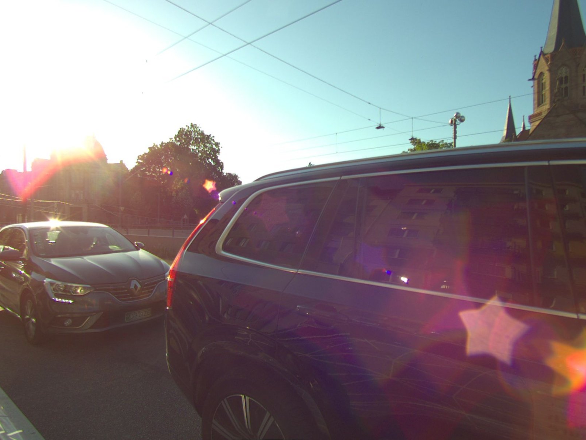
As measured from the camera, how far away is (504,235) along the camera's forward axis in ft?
4.20

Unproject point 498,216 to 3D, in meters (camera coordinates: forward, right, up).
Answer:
(1.32, 0.72, 0.01)

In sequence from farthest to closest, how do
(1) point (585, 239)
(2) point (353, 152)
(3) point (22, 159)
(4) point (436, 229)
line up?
(3) point (22, 159) → (2) point (353, 152) → (4) point (436, 229) → (1) point (585, 239)

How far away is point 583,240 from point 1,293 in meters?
6.53

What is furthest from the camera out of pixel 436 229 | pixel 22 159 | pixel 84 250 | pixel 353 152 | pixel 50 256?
pixel 22 159

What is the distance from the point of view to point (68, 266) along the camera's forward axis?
4.32 metres

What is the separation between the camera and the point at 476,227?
4.07ft

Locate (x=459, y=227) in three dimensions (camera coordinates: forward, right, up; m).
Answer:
(1.36, 0.60, -0.02)

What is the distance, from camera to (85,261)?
459cm

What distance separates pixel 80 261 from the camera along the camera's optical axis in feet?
14.9

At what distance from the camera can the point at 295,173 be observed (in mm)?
1705

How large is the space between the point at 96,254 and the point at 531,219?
5167 millimetres

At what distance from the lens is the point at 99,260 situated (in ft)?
14.5

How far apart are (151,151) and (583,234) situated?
3026 inches

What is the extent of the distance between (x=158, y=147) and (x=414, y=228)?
77319 mm

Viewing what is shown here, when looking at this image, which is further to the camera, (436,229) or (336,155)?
(336,155)

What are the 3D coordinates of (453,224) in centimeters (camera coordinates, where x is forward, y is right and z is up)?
(138, 59, -2)

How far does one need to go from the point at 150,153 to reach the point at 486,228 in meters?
76.6

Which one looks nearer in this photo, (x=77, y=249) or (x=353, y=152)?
(x=353, y=152)

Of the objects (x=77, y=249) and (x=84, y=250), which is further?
(x=77, y=249)

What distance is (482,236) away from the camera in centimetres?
140

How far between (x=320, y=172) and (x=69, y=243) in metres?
6.55

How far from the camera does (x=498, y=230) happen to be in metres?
1.23
